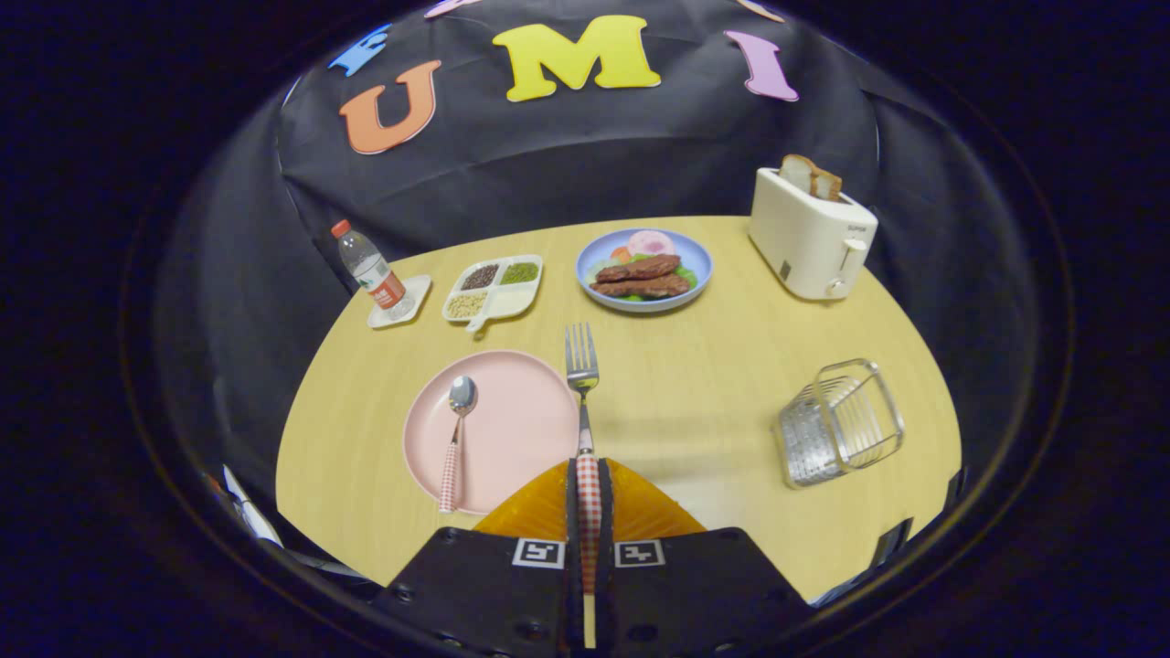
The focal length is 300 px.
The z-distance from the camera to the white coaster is 51.1 centimeters.
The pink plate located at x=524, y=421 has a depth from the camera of 29.8 centimeters.
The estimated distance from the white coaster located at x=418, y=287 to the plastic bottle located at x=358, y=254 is 17.3 centimeters.
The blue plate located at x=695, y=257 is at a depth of 44.4 centimeters.
